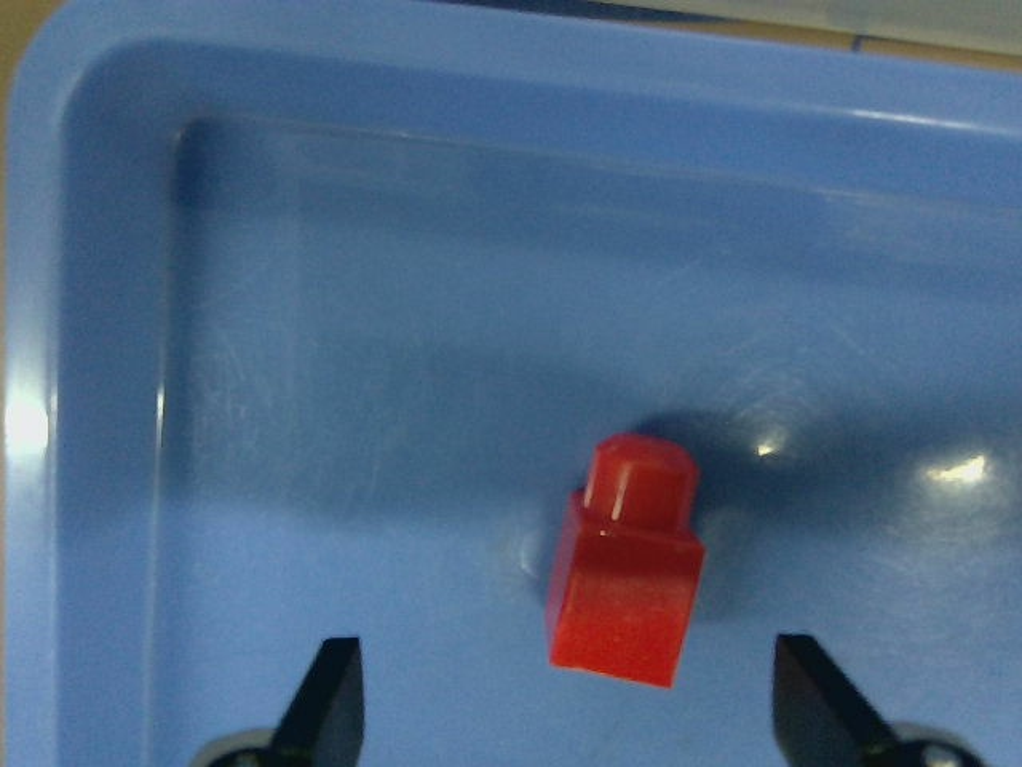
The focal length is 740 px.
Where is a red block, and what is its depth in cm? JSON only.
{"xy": [625, 560], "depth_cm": 18.0}
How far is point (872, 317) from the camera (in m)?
0.202
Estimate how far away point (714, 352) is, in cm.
20.5
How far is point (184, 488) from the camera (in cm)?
21.2
